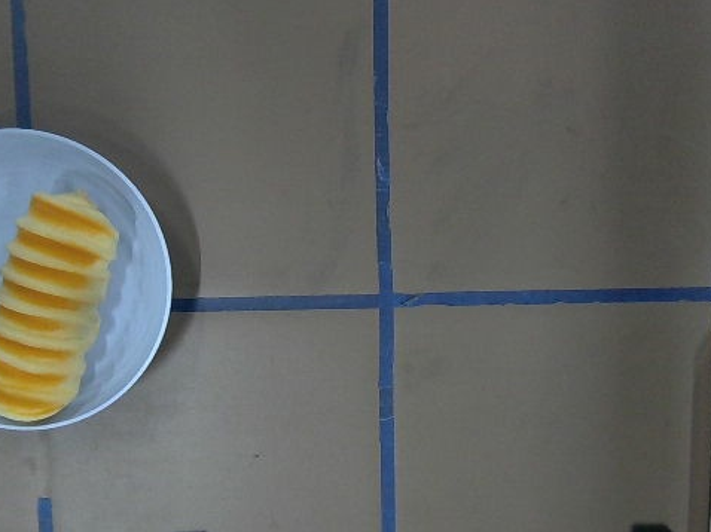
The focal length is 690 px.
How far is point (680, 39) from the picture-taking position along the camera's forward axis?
47.5 cm

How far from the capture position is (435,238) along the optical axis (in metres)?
0.482

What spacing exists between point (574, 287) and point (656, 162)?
0.336ft

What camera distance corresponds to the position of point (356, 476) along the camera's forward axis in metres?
0.492

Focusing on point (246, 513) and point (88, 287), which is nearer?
point (88, 287)

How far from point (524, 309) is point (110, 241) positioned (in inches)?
11.23

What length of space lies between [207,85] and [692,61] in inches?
13.04

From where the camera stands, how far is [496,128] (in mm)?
478

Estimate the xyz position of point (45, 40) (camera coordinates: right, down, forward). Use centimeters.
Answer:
(-20.9, -15.2, 47.6)

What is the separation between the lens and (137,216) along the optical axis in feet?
1.545

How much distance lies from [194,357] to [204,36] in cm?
22.0

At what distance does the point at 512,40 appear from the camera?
47.5 centimetres

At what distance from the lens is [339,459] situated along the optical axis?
491 mm

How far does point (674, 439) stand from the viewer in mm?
490

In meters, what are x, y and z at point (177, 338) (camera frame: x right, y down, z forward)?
(-0.125, 0.051, 0.489)

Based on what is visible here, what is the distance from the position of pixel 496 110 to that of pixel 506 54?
0.038 metres

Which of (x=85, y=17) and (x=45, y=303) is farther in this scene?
(x=85, y=17)

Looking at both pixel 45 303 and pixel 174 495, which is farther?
pixel 174 495

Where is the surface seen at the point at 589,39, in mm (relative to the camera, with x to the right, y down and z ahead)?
(159, -154, 475)

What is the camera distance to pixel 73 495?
0.494m

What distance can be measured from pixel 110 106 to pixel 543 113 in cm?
29.6
